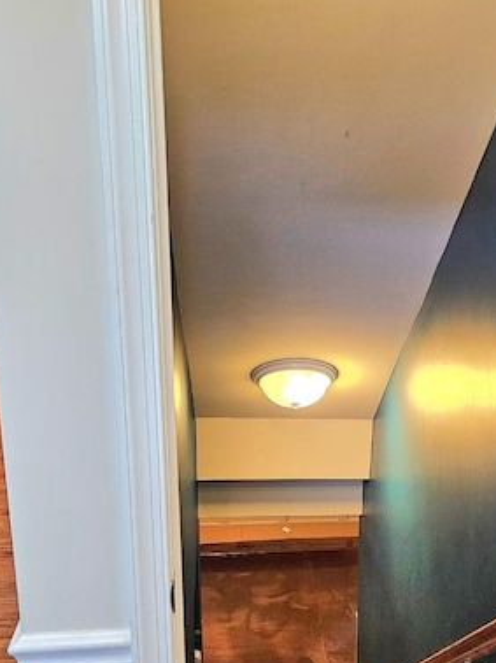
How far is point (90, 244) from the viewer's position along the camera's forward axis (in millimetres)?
1173

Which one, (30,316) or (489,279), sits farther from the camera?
(489,279)

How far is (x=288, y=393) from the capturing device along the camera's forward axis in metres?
3.80

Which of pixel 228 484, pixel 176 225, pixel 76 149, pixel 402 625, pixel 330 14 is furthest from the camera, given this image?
pixel 228 484

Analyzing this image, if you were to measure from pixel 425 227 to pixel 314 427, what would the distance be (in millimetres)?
1821

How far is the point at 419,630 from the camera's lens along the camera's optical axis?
350 cm

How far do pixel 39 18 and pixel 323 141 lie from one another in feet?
5.04

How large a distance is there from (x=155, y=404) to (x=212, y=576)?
19.9ft

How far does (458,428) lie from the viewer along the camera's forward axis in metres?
2.94

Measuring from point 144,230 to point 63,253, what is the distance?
0.33ft

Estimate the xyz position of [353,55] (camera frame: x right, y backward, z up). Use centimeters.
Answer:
(25, -232, 64)

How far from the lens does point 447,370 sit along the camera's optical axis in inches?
121

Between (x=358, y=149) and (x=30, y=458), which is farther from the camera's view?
(x=358, y=149)

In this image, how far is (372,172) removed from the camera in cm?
272

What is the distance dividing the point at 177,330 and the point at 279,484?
1686 mm

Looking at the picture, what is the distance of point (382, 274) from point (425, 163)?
2.02 feet

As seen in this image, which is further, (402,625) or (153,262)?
(402,625)

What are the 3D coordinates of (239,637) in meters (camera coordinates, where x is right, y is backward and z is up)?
(-0.06, -6.25, -2.06)

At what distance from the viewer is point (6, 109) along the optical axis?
1.14m

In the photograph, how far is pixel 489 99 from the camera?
7.99 ft

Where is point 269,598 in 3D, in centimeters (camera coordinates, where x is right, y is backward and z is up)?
(15, -672, -193)

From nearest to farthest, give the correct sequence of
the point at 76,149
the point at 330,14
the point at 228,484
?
the point at 76,149 → the point at 330,14 → the point at 228,484

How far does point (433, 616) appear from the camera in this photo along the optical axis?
3267 millimetres
